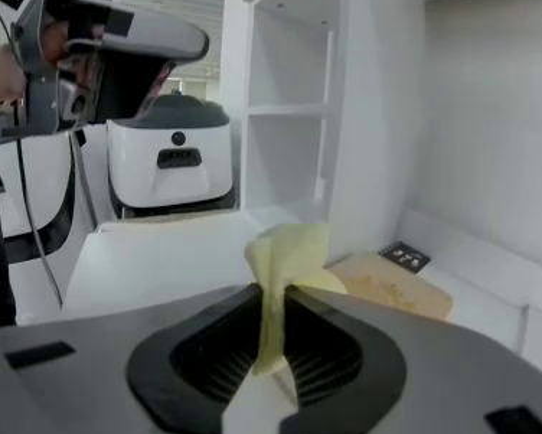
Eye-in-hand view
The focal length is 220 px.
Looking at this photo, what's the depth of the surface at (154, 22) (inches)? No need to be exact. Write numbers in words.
four inches
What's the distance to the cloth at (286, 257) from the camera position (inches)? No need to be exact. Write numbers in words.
four inches
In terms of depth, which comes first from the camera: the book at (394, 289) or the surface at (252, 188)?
the book at (394, 289)
